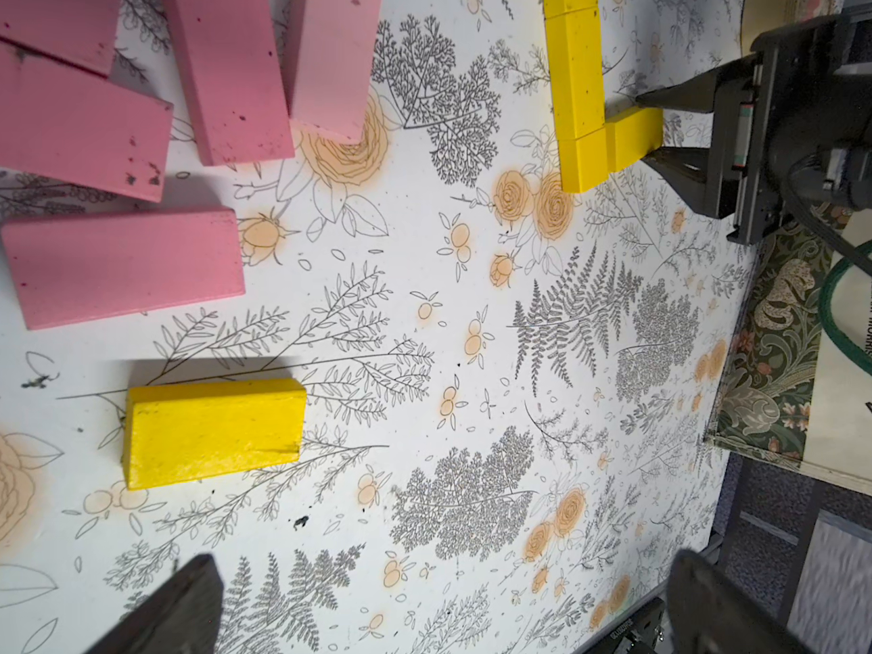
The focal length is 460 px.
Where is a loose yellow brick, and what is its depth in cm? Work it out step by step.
Location: (215, 431)
Edge pixels: (211, 382), (218, 476)
Size in the image = √((218 − 211)² + (476 − 382)²) = 94 px
Physical size ≈ 3.3 cm
Distance = focal length × physical size ÷ size in the image = 460 × 3.3 ÷ 94 = 16.1 cm
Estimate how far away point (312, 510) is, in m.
0.218
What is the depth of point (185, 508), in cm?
18.1
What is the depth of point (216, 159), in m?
0.149
